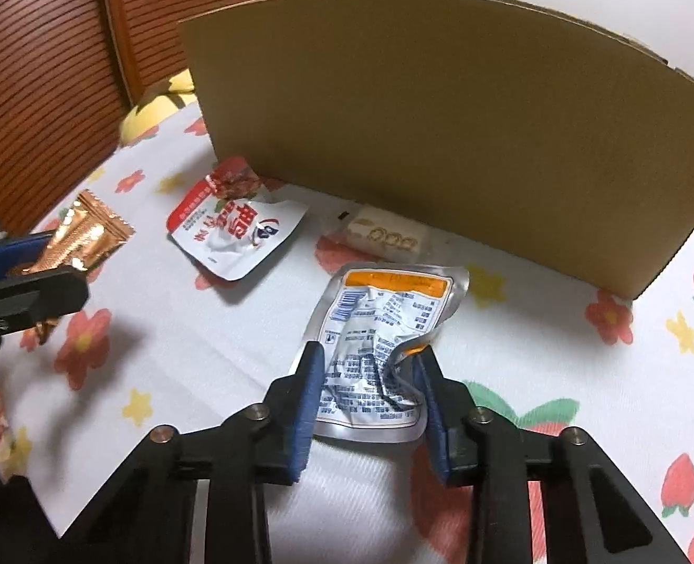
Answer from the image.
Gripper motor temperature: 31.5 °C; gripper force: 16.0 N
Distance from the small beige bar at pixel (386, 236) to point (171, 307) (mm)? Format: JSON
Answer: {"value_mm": 119}
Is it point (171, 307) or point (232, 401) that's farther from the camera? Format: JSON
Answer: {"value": "point (171, 307)"}
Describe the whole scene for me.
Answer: A dark gripper reaches over a white tablecloth printed with red flowers, strawberries and yellow stars, with a shiny packet between its fingers. A red and white packet and a small clear-wrapped beige item lie further back, in front of a brown cardboard box. At the left, another dark gripper-like part is next to a shiny copper-coloured wrapper.
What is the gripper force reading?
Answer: 16.0 N
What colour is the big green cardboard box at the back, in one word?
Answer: Brown
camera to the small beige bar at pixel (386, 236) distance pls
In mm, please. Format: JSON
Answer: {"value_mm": 154}
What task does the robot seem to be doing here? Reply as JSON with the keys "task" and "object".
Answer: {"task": "grasping a small packet on the table", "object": "silver and white packet with an orange stripe"}
